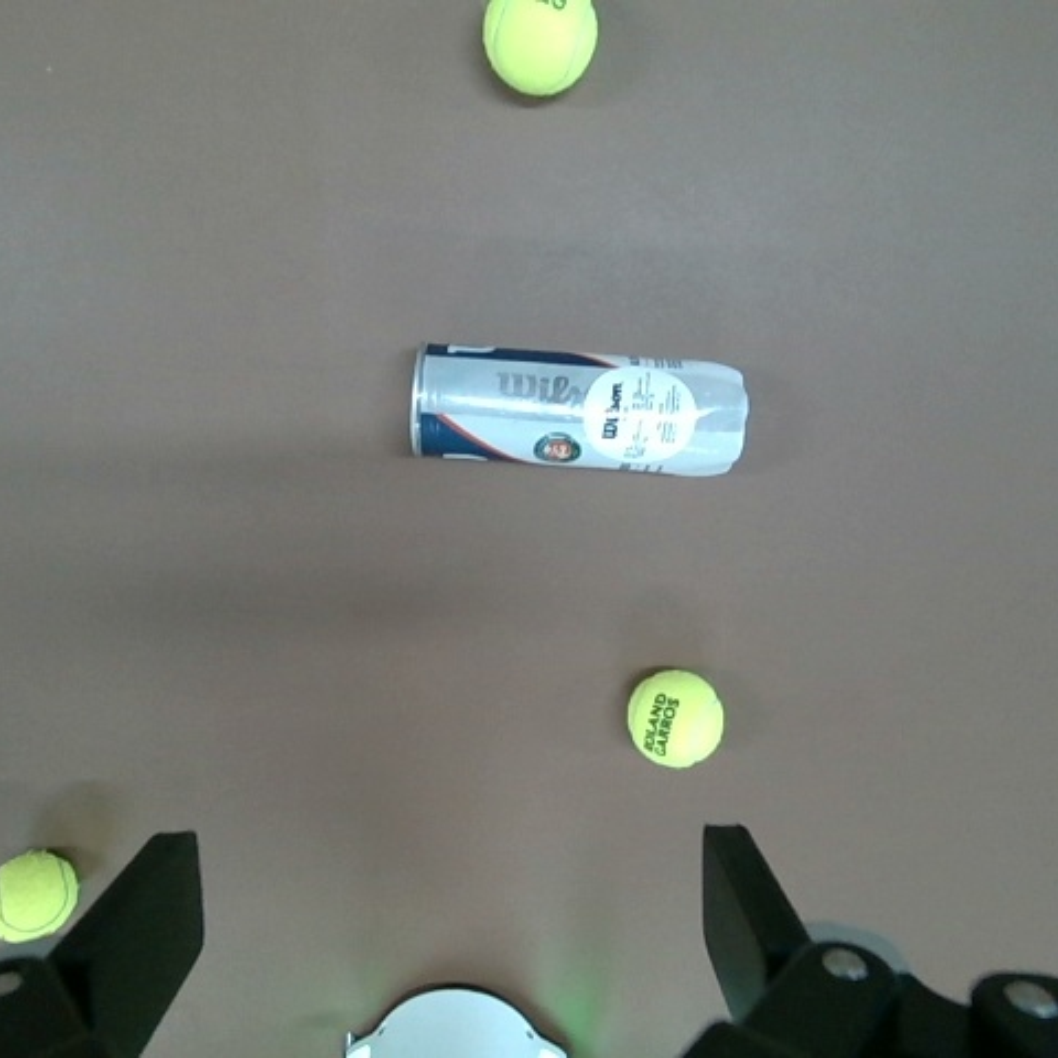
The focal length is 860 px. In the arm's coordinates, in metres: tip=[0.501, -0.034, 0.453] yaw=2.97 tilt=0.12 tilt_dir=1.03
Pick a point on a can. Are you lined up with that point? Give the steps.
Can: pixel (488, 402)
Going straight down, the gripper lands at: (514, 473)
Gap right in the picture ≈ -0.014 m
Gap up in the picture ≈ 0.055 m
Picture right, in the arm's axes = (cos(yaw), sin(yaw)) = (cos(2.97), sin(2.97)) = (-0.985, 0.171)
Picture up, in the arm's axes = (-sin(yaw), cos(yaw)) = (-0.171, -0.985)
Move = gap right × picture right + gap up × picture up = -0.014 × (-0.985, 0.171) + 0.055 × (-0.171, -0.985) = (0.004, -0.057) m
Goal = tip + move = (0.501, -0.034) + (0.004, -0.057) = (0.505, -0.091) m
Distance to move = √(0.004² + (-0.057)²) = 0.057 m
Lined up (within 0.02 m)? 0.057 ≥ 0.02, so no
